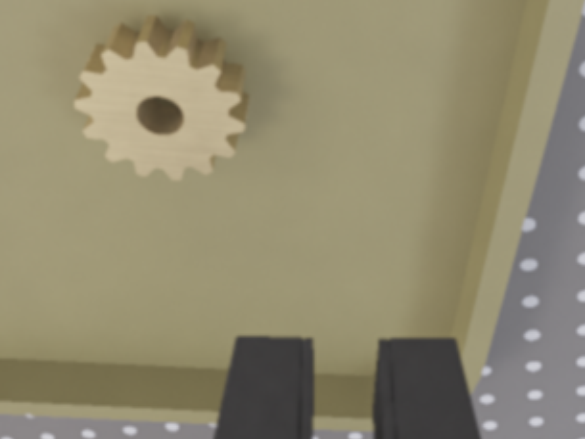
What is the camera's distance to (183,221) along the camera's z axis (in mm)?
250

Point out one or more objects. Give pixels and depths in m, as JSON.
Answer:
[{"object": "gear", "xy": [169, 75], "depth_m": 0.198}]

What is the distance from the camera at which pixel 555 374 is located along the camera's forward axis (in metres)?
0.30

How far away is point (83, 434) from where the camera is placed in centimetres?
34.2

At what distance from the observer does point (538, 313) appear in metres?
0.28

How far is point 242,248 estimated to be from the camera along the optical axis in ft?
0.84

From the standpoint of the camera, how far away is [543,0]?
176 mm

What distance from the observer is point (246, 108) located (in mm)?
211

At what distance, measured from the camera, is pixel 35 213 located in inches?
9.91
